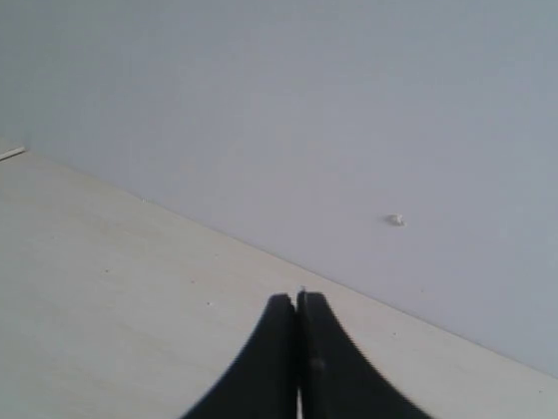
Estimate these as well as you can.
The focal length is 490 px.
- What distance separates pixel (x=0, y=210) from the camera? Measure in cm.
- Looks like 54.2cm.
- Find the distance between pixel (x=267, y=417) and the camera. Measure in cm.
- Roughly 6.9cm from the viewpoint.
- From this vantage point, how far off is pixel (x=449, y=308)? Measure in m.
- 0.666m, roughly.
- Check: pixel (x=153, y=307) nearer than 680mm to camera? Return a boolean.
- True
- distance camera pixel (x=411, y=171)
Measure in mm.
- Somewhere near 583mm.
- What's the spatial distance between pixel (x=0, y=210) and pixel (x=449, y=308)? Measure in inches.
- That's roughly 22.1in.
